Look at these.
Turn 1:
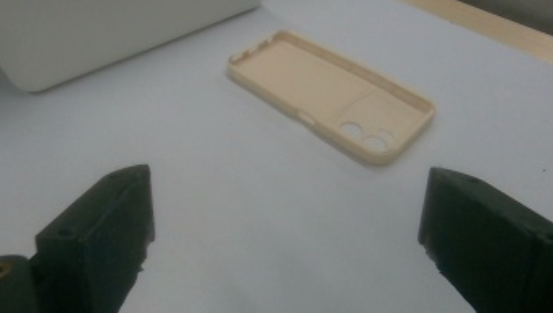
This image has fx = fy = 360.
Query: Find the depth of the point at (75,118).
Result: Maybe 27.5 cm.
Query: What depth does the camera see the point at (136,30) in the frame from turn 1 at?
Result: Around 31.3 cm.
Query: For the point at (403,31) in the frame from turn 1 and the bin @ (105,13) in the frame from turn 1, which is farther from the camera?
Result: The point at (403,31) in the frame from turn 1 lies farther out.
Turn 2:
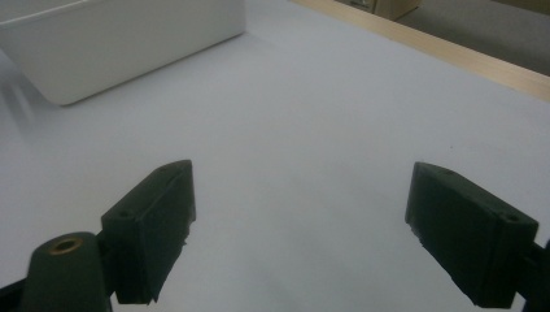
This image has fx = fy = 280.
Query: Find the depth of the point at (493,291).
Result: 6.9 cm from the camera.
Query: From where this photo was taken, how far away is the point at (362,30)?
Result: About 40.5 cm from the camera.
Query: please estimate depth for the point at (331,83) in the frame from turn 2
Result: About 32.4 cm from the camera.
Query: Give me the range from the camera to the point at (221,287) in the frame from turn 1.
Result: Close to 19.2 cm.
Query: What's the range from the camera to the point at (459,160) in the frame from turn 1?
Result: 25.7 cm.
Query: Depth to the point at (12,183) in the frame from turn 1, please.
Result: 23.1 cm, roughly.
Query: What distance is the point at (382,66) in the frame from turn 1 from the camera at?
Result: About 32.9 cm from the camera.
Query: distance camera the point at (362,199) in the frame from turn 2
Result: Close to 22.3 cm.
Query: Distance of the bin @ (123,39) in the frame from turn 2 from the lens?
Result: Estimated at 30.2 cm.
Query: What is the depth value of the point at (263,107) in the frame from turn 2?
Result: Approximately 30.0 cm.
